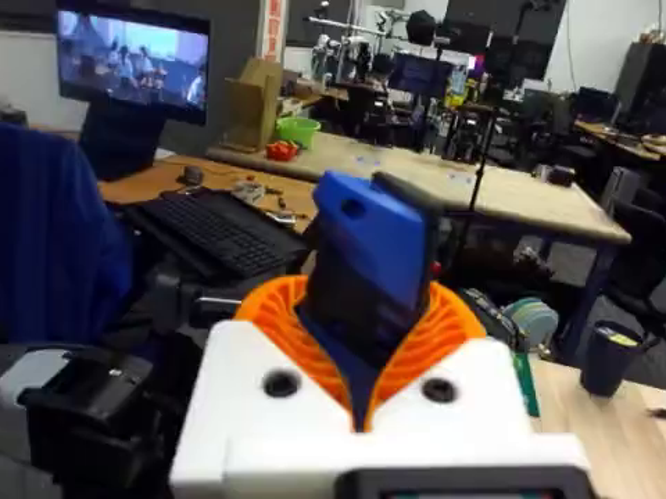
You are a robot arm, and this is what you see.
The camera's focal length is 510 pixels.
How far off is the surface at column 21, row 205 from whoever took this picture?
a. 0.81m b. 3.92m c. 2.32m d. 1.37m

d

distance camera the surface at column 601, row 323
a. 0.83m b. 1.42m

a

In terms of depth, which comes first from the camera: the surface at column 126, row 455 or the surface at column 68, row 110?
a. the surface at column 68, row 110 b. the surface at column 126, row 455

b

